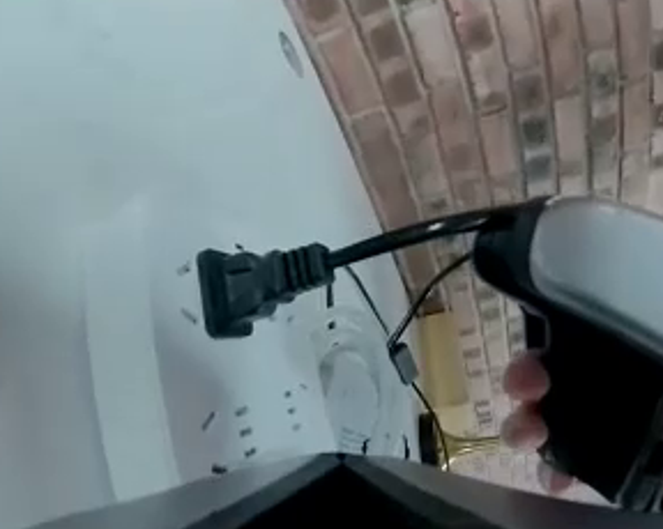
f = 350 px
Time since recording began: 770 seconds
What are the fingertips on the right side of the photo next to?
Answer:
The black part of a handheld device
Let me know the depth of pixel <24, 433>.
Answer:
6.1 centimetres
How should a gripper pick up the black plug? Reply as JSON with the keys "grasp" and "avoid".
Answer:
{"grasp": "hold the ribbed plug body firmly from its sides", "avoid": "pulling on the cord or touching the metal prongs"}
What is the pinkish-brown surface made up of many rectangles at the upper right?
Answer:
It is a brick or brick-patterned surface.
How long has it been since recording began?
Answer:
770 seconds
